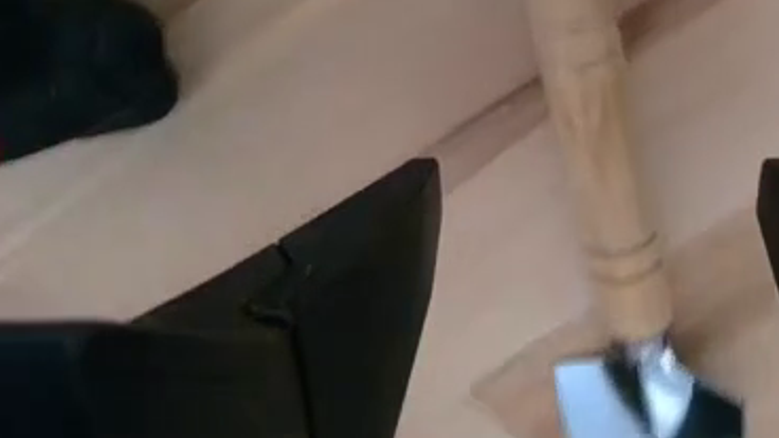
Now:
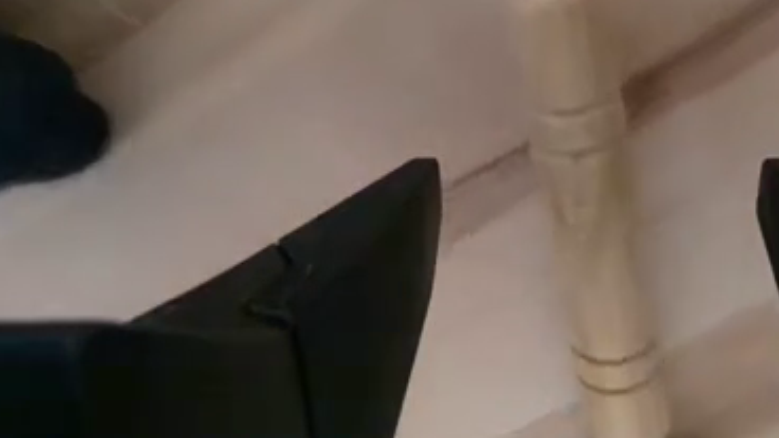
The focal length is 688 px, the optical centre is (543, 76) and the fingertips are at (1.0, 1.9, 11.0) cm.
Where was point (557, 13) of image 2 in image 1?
out of view
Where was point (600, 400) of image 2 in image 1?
[612, 292]
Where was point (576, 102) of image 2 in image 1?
[580, 25]
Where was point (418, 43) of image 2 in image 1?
out of view
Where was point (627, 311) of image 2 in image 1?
[632, 207]
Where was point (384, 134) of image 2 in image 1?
[414, 77]
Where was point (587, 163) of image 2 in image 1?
[591, 75]
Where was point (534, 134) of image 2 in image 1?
[544, 59]
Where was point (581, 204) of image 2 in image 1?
[588, 110]
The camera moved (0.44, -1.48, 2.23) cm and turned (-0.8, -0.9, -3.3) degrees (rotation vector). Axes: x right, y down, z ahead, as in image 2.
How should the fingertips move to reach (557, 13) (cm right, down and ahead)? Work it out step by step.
In image 1: out of view, so can't triangulate
Estimated depth ≈ 10.5 cm
Right of the camera = (x - centre x) * depth / focal length = (557 - 543) * 10.5 / 688 = 0.2 cm
Down from the camera = (y - centre y) * depth / focal length = (13 - 76) * 10.5 / 688 = -1.0 cm
From the fingertips = (right, down, depth) - fingertips = (0.2, -1.0, 10.5) - (1.0, 1.9, 11.0) = (-0.8, -2.9, -0.5) cm
Between the fingers? no
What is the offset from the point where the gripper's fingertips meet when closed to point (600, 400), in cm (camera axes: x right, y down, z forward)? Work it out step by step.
In image 1: (612, 292)
Lens distortion: small
Corrected for the turn = (612, 292) rotated by (0.8, 0.9, 3.3) degrees = (610, 286)
Disparity in y = 286 - 400 = -114 px
Pixels from centre = 286 - 76 = 210 px
Depth = (focal length * move down - pixels from centre * move ahead) / disparity = (688 * (-1.48) - 210 * 2.23) / (-114) = (-1018.24 - 468.3) / (-114) = -1486.54 / (-114) = 13.0 cm
Right of the camera = (x - centre x) * depth / focal length = (600 - 543) * 13.0 / 688 = 1.1 cm
Down from the camera = (y - centre y) * depth / focal length = (400 - 76) * 13.0 / 688 = 6.1 cm
From the fingertips = (right, down, depth) - fingertips = (1.1, 6.1, 13.0) - (1.0, 1.9, 11.0) = (0.1, 4.2, 2.0) cm
Between the fingers? no
